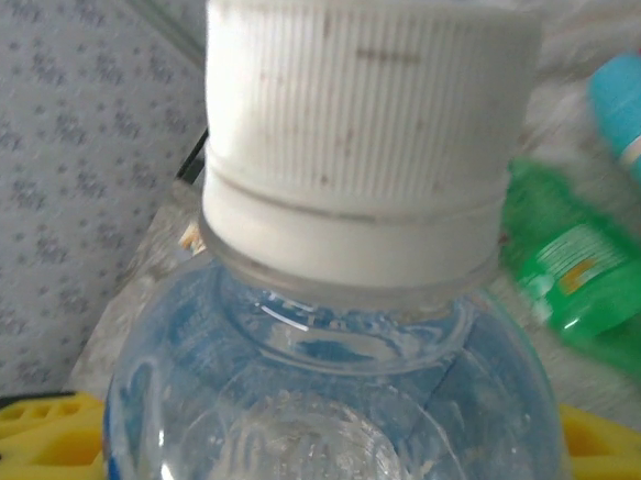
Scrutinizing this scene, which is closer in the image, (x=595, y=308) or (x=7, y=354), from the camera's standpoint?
(x=595, y=308)

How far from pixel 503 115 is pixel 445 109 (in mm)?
12

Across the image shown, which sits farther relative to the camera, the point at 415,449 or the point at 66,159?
the point at 66,159

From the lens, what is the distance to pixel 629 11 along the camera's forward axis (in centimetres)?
31.9

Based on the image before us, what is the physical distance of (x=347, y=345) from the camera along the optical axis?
7.9 centimetres

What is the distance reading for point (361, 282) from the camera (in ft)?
0.24

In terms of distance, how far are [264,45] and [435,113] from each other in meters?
0.03

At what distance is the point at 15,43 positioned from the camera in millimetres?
582

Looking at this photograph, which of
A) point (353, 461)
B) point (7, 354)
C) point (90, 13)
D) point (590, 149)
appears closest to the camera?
point (353, 461)

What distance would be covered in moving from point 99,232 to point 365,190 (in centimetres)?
70.8

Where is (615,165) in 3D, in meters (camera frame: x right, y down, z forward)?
(0.188, -0.048, 0.273)

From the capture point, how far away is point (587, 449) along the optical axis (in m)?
0.06

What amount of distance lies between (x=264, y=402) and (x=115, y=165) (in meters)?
0.71

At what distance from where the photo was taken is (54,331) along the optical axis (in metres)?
0.64

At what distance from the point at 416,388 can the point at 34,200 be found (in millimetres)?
692

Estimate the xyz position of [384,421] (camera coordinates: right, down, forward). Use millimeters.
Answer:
(11, 31, 73)

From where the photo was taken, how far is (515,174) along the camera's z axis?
25.4cm

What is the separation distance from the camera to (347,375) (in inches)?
3.03

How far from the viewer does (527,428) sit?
70 mm

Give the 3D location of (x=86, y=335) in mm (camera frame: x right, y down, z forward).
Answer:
(-372, 152, 672)

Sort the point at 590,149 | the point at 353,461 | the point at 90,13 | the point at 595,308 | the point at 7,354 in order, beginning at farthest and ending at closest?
the point at 90,13 > the point at 7,354 > the point at 590,149 > the point at 595,308 > the point at 353,461

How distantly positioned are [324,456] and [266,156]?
0.05 m

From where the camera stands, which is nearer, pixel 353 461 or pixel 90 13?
pixel 353 461
